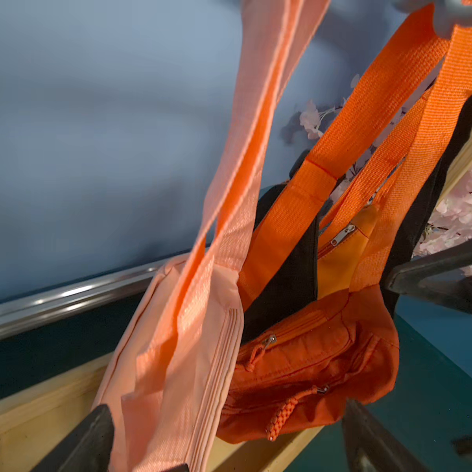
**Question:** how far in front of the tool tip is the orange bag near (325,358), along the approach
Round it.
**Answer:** 15 cm

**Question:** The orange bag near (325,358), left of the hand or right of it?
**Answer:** Right

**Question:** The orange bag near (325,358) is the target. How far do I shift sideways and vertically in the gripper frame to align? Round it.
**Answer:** 11 cm right; 14 cm down

